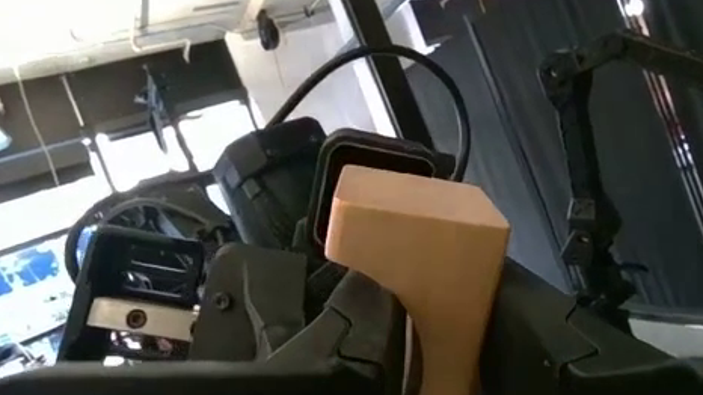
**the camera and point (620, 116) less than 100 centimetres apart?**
No.

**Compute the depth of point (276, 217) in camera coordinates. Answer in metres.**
The camera is 0.252 metres from point (276, 217).

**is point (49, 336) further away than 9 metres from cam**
No.

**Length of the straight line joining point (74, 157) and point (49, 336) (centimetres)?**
I get 137.8 centimetres.

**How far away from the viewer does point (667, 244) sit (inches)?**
It's 80.2 inches away.

